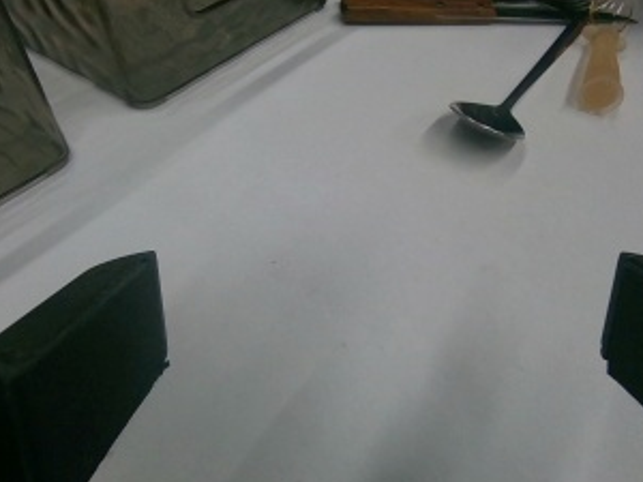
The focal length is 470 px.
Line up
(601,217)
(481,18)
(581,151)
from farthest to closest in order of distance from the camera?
(481,18), (581,151), (601,217)

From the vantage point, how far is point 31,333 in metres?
0.06

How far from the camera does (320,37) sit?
26.8 centimetres

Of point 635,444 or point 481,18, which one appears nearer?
point 635,444

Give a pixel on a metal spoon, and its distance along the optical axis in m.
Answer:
(489, 116), 0.210 m

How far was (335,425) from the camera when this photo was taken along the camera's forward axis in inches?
5.25

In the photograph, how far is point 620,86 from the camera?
227mm

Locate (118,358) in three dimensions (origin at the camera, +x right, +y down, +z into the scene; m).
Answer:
(-0.032, 0.019, 0.074)

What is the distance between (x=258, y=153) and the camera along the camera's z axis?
8.00 inches

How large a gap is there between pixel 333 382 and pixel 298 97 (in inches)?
5.70

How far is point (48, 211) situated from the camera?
0.18 m

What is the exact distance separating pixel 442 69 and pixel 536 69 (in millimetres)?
56

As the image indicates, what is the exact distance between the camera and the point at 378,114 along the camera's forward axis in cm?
22.5

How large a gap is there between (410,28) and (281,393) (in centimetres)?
23.5

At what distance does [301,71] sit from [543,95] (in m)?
0.13

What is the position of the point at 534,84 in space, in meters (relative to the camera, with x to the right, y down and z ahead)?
(0.118, -0.087, 0.251)

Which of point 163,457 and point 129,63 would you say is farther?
point 129,63

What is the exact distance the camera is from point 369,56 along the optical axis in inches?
10.16
